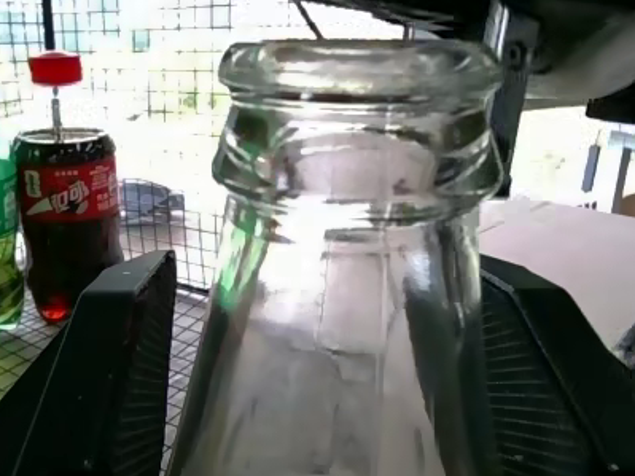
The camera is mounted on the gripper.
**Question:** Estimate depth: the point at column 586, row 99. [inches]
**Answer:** 6.3 inches or so.

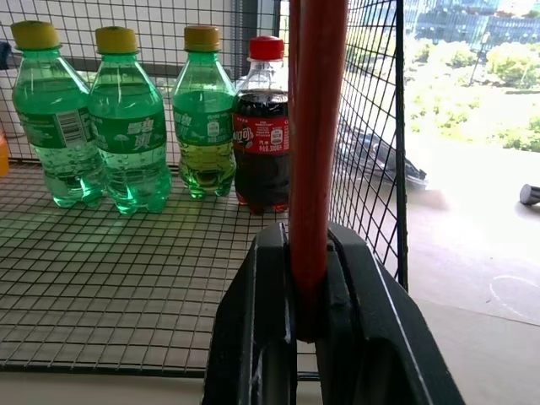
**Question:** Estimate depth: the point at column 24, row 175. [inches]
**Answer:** 15.2 inches or so.

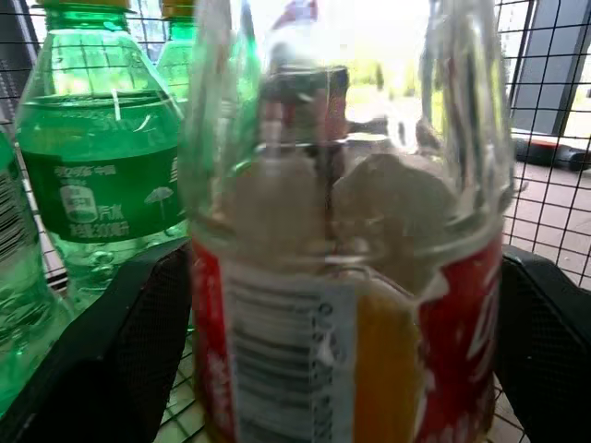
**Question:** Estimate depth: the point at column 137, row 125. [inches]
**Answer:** 5.0 inches or so.

